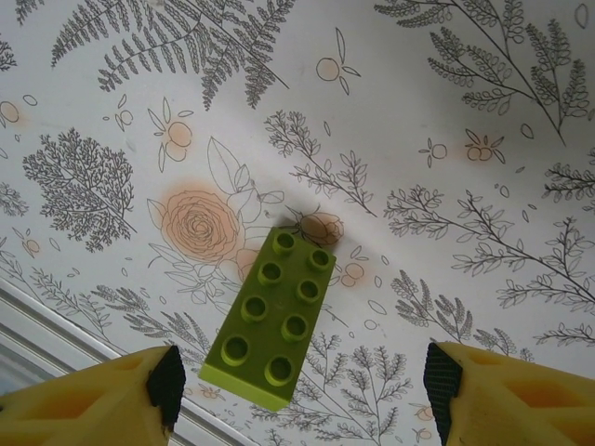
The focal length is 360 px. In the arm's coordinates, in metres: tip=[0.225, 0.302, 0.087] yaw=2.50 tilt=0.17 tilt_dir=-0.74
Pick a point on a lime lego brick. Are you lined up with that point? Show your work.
Lime lego brick: pixel (255, 358)
Spot straight below the gripper: (327, 248)
Error right in the image ≈ -0.020 m
Error up in the image ≈ -0.020 m
Image right, in the arm's axes = (cos(yaw), sin(yaw)) = (cos(2.50), sin(2.50)) = (-0.801, 0.598)
Image up, in the arm's axes = (-sin(yaw), cos(yaw)) = (-0.598, -0.801)
Move = error right * image right + error up * image up = -0.020 * (-0.801, 0.598) + (-0.020) * (-0.598, -0.801) = (0.028, 0.004) m
New position = tip + move = (0.225, 0.302) + (0.028, 0.004) = (0.253, 0.306) m
Length of the move = sqrt(0.028^2 + 0.004^2) = 0.028 m
Lined up (within 0.02 m)? 0.028 >= 0.02, so no
